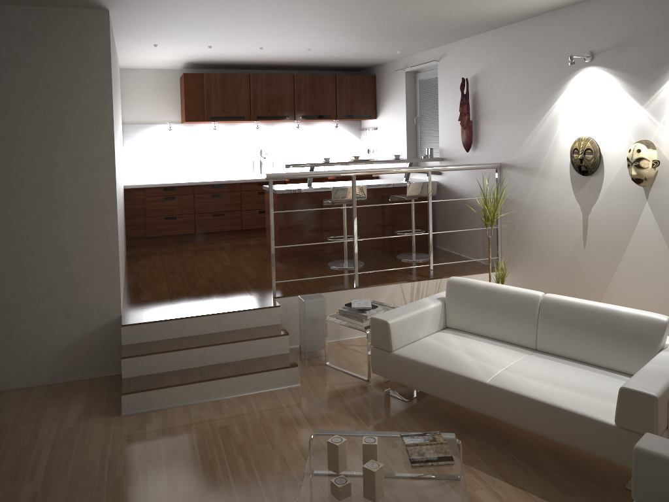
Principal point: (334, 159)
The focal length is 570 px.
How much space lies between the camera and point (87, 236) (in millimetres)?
4348

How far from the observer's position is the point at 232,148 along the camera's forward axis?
828 cm

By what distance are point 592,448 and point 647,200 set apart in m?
1.86

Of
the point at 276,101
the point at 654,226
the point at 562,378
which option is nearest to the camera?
the point at 562,378

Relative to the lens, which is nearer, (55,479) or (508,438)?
(55,479)

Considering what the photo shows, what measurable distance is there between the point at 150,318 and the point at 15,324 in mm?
959

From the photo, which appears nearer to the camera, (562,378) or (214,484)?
(214,484)

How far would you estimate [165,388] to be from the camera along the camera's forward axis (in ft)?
12.6

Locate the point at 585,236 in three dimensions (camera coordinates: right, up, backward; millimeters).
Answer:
(1997, -611, -4548)

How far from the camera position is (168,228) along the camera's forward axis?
7.41 meters

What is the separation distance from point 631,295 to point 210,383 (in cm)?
306

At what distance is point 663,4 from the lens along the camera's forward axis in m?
3.81

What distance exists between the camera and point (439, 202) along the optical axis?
6721 mm

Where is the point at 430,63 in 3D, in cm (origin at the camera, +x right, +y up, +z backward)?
(114, 114, -680)

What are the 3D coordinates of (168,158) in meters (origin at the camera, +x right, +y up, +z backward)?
(-2.31, 0.01, -7.99)

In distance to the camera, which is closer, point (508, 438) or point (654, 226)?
point (508, 438)

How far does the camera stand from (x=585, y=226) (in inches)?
179

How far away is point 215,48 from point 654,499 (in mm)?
5435

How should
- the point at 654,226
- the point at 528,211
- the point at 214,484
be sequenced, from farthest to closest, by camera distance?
the point at 528,211, the point at 654,226, the point at 214,484

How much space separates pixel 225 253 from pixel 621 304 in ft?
13.9

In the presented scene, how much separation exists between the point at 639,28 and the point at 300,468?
11.8 ft

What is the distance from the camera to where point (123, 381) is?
3941 mm

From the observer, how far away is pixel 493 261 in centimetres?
574
